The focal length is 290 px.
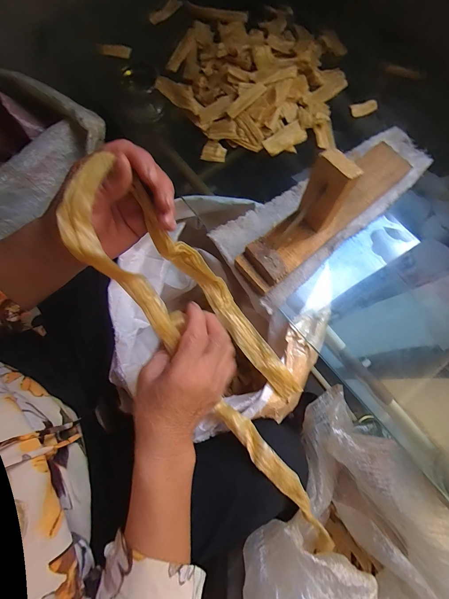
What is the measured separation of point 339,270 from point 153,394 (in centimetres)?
28.4

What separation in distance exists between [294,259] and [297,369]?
14.0 cm

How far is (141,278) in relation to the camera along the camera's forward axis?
26.1 centimetres

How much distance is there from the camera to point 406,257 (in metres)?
0.395

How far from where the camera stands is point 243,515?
1.056 feet

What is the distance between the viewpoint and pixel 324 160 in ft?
0.941

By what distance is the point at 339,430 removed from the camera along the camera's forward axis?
35.7 cm

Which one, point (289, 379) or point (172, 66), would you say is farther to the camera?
point (172, 66)

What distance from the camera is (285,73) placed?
0.417 meters

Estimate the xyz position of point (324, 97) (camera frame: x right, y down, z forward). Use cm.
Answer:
(15.7, -31.7, 44.9)

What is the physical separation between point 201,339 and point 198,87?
40.2 cm

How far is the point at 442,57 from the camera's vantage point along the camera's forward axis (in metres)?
0.437

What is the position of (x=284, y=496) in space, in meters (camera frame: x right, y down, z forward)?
(0.068, 0.223, 0.323)

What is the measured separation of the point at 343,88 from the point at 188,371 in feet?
1.642

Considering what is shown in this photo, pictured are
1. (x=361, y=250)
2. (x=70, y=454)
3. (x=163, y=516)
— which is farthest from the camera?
(x=361, y=250)

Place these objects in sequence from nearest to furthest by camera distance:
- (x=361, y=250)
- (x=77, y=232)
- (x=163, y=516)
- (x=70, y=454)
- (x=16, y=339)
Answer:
1. (x=77, y=232)
2. (x=163, y=516)
3. (x=70, y=454)
4. (x=361, y=250)
5. (x=16, y=339)

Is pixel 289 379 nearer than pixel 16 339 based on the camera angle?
Yes

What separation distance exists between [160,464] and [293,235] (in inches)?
11.55

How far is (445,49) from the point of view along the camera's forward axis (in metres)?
0.432

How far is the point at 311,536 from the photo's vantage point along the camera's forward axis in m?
0.422

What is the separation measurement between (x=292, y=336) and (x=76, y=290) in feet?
1.114

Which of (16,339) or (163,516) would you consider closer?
(163,516)

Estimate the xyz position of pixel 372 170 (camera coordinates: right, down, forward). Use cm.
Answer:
(20.3, -17.7, 39.3)
